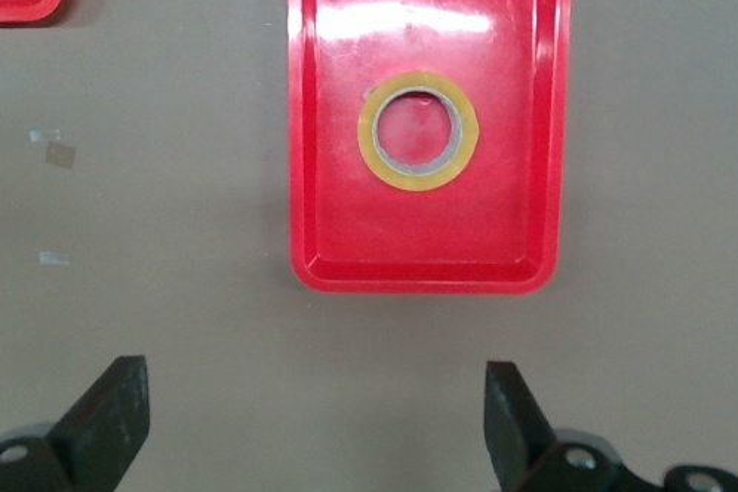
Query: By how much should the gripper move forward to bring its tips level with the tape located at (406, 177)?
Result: Approximately 0.374 metres
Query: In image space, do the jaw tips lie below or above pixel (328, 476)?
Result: Above
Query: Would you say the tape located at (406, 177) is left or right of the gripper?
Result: Right
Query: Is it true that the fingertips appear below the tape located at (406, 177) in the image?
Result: Yes
